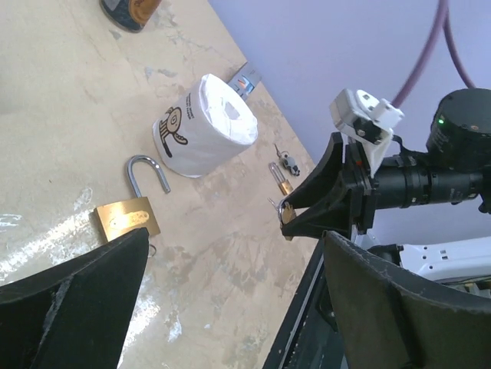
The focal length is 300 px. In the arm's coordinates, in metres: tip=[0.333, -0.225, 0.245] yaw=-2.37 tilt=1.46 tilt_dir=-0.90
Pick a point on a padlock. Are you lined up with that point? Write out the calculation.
Padlock: at (121, 217)
Where the gripper would land, going straight down: (82, 308)
Offset right in the picture ≈ 0.010 m
Offset up in the picture ≈ 0.098 m
Picture right, in the arm's axes = (cos(yaw), sin(yaw)) = (cos(-2.37), sin(-2.37)) = (-0.717, -0.697)
Picture up, in the arm's axes = (-sin(yaw), cos(yaw)) = (0.697, -0.717)
Move = offset right × picture right + offset up × picture up = 0.010 × (-0.717, -0.697) + 0.098 × (0.697, -0.717) = (0.061, -0.077) m
Target = tip + move = (0.333, -0.225) + (0.061, -0.077) = (0.394, -0.302) m
Distance to move = √(0.061² + (-0.077)²) = 0.098 m
Lined up (within 0.02 m)? 0.098 ≥ 0.02, so no
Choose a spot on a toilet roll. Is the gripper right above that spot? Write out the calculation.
Toilet roll: at (209, 127)
Where the gripper would land, going straight down: (82, 308)
Offset right in the picture ≈ 0.059 m
Offset up in the picture ≈ 0.204 m
Picture right, in the arm's axes = (cos(yaw), sin(yaw)) = (cos(-2.37), sin(-2.37)) = (-0.717, -0.697)
Picture up, in the arm's axes = (-sin(yaw), cos(yaw)) = (0.697, -0.717)
Move = offset right × picture right + offset up × picture up = 0.059 × (-0.717, -0.697) + 0.204 × (0.697, -0.717) = (0.100, -0.187) m
Target = tip + move = (0.333, -0.225) + (0.100, -0.187) = (0.433, -0.412) m
Distance to move = √(0.100² + (-0.187)²) = 0.212 m
Lined up (within 0.02 m)? 0.212 ≥ 0.02, so no
